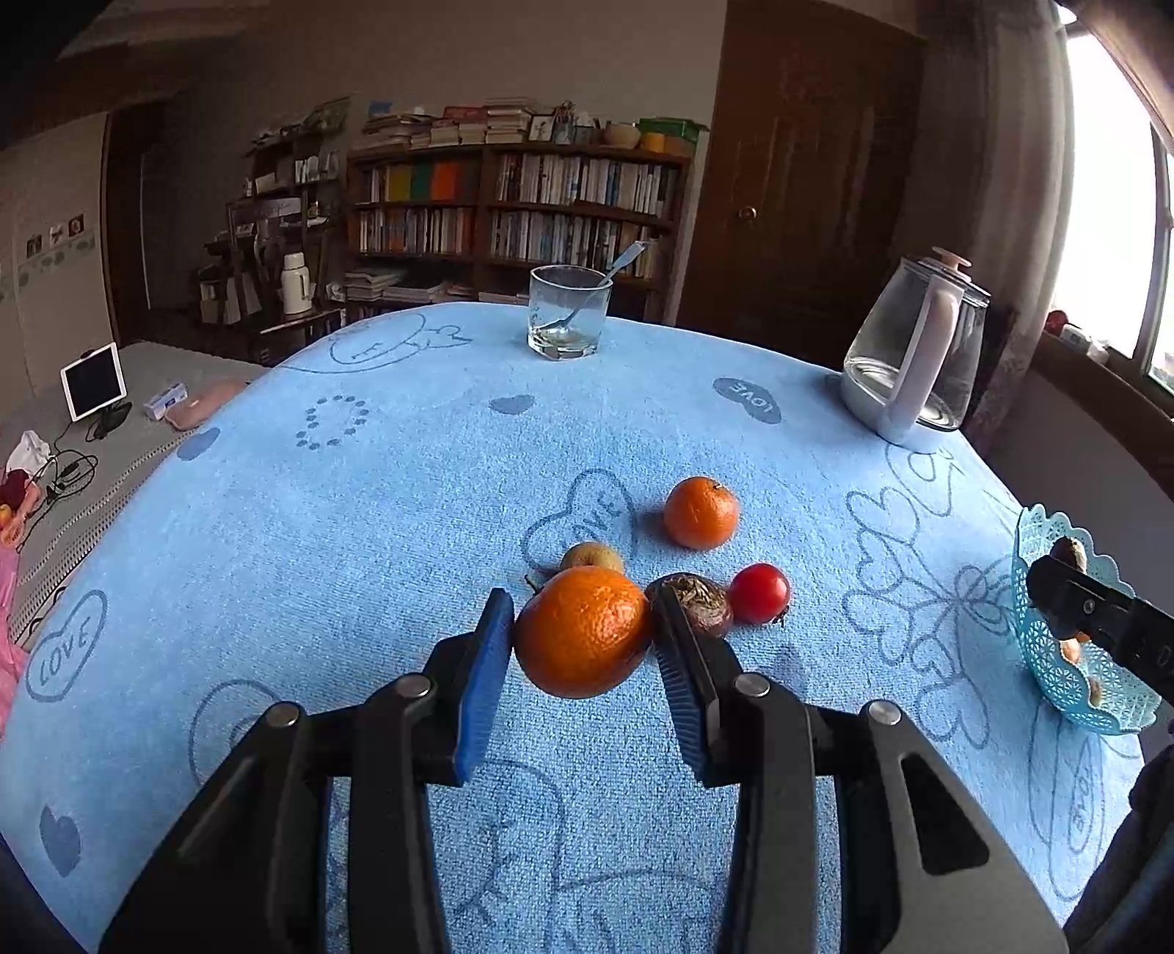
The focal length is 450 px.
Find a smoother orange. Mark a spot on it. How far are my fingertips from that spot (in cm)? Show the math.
Where the fingertips would meet: at (581, 601), depth: about 13.1 cm
Smoother orange: at (698, 508), depth: about 22.0 cm
Forward = object depth - fingertip depth = 22.0 - 13.1 = 8.9 cm
Right of the fingertips: about 5.9 cm
Down from the fingertips: about -2.3 cm
Distance = sqrt(forward^2 + right^2 + down^2) = sqrt(8.9^2 + 5.9^2 + (-2.3)^2) = 10.9 cm
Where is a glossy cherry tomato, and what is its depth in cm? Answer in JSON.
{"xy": [760, 591], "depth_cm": 19.0}
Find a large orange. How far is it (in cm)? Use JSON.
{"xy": [580, 637], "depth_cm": 10.5}
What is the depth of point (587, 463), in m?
0.274
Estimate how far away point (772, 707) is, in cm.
6.8
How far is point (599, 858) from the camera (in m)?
0.112
